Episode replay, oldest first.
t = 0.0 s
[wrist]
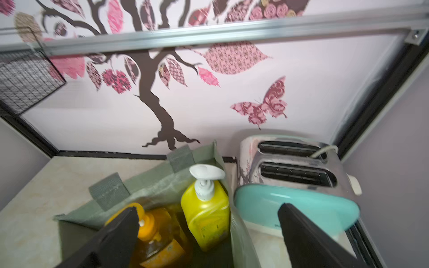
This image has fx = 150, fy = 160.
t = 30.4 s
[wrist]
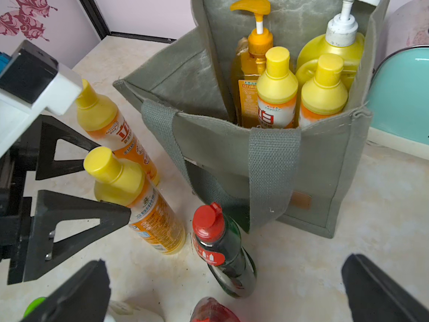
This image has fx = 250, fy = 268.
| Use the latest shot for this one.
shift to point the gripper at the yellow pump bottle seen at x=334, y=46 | right by 13.7 centimetres, up by 3.4 centimetres |
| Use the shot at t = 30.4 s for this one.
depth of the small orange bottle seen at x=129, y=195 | 26.6 centimetres |
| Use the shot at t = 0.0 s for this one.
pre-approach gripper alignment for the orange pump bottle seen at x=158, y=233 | left by 9.2 centimetres, down by 18.8 centimetres |
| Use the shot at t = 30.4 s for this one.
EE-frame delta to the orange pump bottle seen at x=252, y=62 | right by 3.4 centimetres, up by 0.6 centimetres, forward by 31.5 centimetres |
